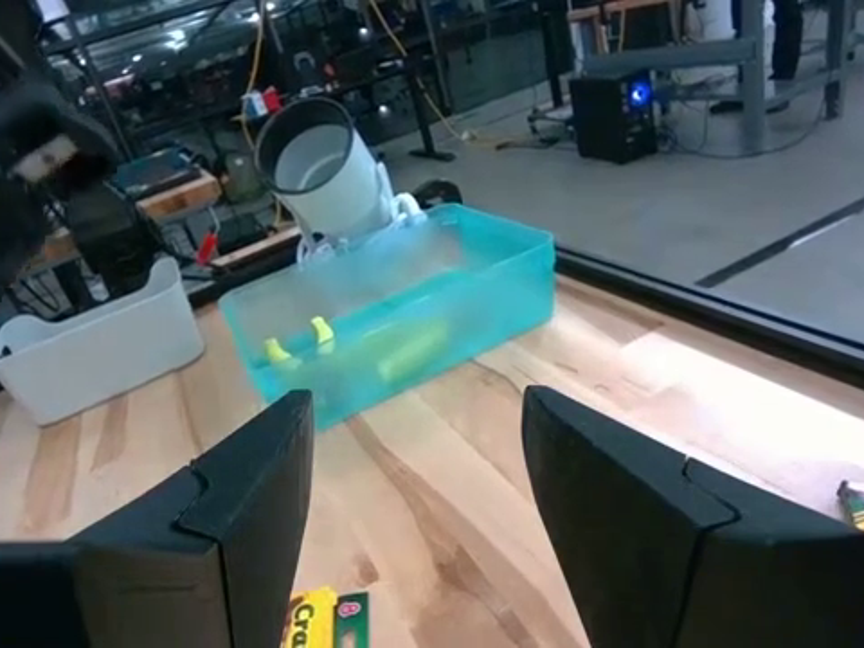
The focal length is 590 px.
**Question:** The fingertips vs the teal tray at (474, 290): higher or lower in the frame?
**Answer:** In the frame, the fingertips appear lower than the teal tray at (474, 290).

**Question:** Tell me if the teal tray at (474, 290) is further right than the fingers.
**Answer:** Yes.

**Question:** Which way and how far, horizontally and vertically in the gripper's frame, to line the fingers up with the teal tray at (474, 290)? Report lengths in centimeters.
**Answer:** Move 6.3 centimeters right and 7.4 centimeters down.

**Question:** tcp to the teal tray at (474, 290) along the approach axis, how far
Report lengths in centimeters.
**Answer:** I'd say 31.4 centimeters.

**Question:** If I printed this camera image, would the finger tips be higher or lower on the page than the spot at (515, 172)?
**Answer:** The finger tips are lower in the camera image.

